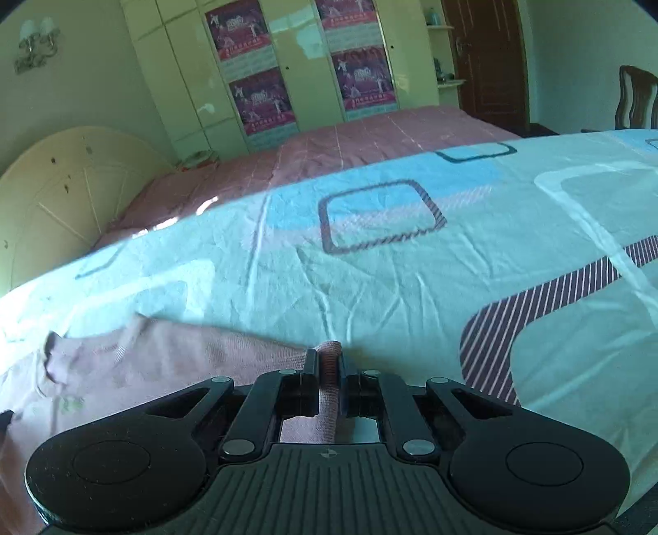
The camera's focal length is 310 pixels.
1. camera to pixel (420, 510) distance pls
(Unit: centimeters)
about 4.0 cm
2. what depth is pixel (231, 407) at
(Unit: centimeters)
about 8.0 cm
3. The ribbed cuff located at (330, 358) is how far from the camera? (Unit: centimeters)
about 12.7 cm
4. From where this photo was taken, how far away is the wardrobe located at (288, 70)? (Unit: centimeters)
about 177.6 cm
5. Estimate depth: pixel (225, 143). (Unit: centimeters)
about 211.1 cm
